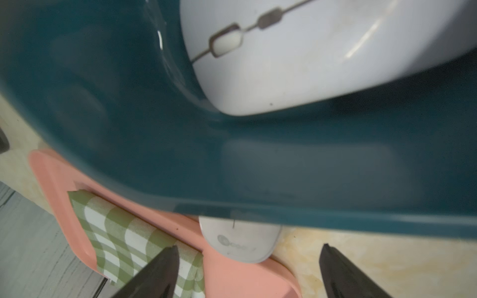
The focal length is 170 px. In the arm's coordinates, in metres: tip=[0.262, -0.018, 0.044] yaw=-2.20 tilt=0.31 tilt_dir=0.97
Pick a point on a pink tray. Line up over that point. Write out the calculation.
Pink tray: at (234, 278)
Going straight down, the gripper lands at: (246, 239)
Gap right in the image ≈ -0.020 m
Gap up in the image ≈ -0.098 m
Image right, in the arm's axes = (cos(yaw), sin(yaw)) = (cos(-2.20), sin(-2.20)) = (-0.589, -0.808)
Image up, in the arm's axes = (-sin(yaw), cos(yaw)) = (0.808, -0.589)
Move = gap right * image right + gap up * image up = -0.020 * (-0.589, -0.808) + (-0.098) * (0.808, -0.589) = (-0.067, 0.074) m
Target = tip + move = (0.262, -0.018) + (-0.067, 0.074) = (0.195, 0.056) m
Length of the move = sqrt((-0.067)^2 + 0.074^2) = 0.100 m
Lined up before the move (within 0.02 m)? 0.100 >= 0.02, so no
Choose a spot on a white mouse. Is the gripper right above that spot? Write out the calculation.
White mouse: at (277, 54)
Going straight down, the gripper lands at: (246, 239)
Gap right in the image ≈ 0.010 m
Gap up in the image ≈ 0.091 m
Image right, in the arm's axes = (cos(yaw), sin(yaw)) = (cos(-2.20), sin(-2.20)) = (-0.589, -0.808)
Image up, in the arm's axes = (-sin(yaw), cos(yaw)) = (0.808, -0.589)
Move = gap right * image right + gap up * image up = 0.010 * (-0.589, -0.808) + 0.091 * (0.808, -0.589) = (0.068, -0.062) m
Target = tip + move = (0.262, -0.018) + (0.068, -0.062) = (0.330, -0.080) m
Length of the move = sqrt(0.068^2 + (-0.062)^2) = 0.092 m
Lined up (within 0.02 m)? 0.092 >= 0.02, so no
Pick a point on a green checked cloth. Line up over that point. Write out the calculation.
Green checked cloth: at (128, 242)
Going straight down, the gripper lands at: (246, 239)
Gap right in the image ≈ -0.120 m
Gap up in the image ≈ -0.055 m
Image right, in the arm's axes = (cos(yaw), sin(yaw)) = (cos(-2.20), sin(-2.20)) = (-0.589, -0.808)
Image up, in the arm's axes = (-sin(yaw), cos(yaw)) = (0.808, -0.589)
Move = gap right * image right + gap up * image up = -0.120 * (-0.589, -0.808) + (-0.055) * (0.808, -0.589) = (0.026, 0.129) m
Target = tip + move = (0.262, -0.018) + (0.026, 0.129) = (0.288, 0.111) m
Length of the move = sqrt(0.026^2 + 0.129^2) = 0.132 m
Lined up before the move (within 0.02 m)? 0.132 >= 0.02, so no
